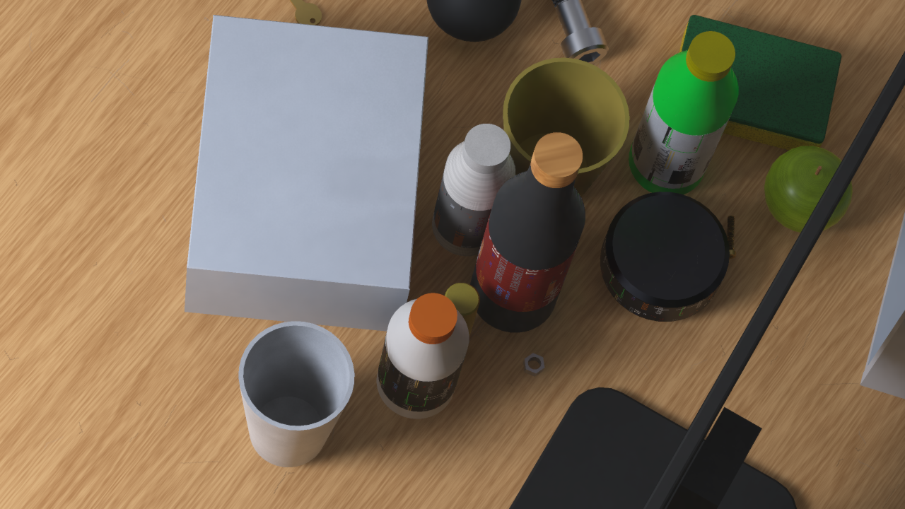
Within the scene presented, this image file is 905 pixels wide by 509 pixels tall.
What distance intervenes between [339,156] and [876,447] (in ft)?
1.357

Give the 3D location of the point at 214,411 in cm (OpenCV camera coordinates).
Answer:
(-15.8, 10.4, 202.2)

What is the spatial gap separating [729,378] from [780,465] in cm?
48.8

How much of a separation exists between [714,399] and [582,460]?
46.4 centimetres

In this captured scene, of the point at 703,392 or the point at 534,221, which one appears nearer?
the point at 534,221

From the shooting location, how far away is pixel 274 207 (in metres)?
1.993

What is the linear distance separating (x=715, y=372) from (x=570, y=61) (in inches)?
9.21

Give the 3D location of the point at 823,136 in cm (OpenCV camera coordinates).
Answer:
(25.7, -8.2, 211.2)

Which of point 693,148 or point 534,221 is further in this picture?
point 693,148

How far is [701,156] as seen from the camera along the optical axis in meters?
2.056

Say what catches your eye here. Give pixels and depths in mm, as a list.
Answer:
- bottle (422, 356): 1945 mm
- can (664, 256): 2059 mm

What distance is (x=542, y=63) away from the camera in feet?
6.691

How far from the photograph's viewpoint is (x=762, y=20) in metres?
2.173

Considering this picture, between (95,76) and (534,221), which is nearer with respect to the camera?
(534,221)

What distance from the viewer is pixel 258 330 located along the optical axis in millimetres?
2047

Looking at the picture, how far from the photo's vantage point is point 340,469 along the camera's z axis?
79.38 inches

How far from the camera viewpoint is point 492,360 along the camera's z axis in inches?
80.94

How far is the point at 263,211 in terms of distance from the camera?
6.533 feet
